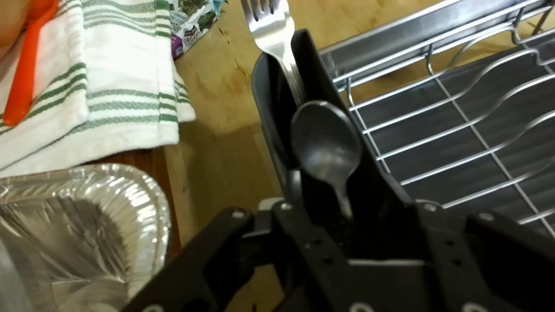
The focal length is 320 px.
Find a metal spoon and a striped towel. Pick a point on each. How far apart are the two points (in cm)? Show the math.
Metal spoon: pixel (326, 145), depth ≈ 18.7 cm
Striped towel: pixel (110, 106), depth ≈ 23.3 cm
Offset across the image ≈ 15.4 cm
Depth offset = 23.3 − 18.7 = 4.6 cm
Straight-line distance = √(offset across the image² + depth offset²) = √(15.4² + 4.6²) = 16.1 cm
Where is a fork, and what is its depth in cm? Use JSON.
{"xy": [270, 22], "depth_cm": 22.0}
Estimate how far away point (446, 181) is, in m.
0.28
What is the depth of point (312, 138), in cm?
18.6
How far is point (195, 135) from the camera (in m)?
0.42
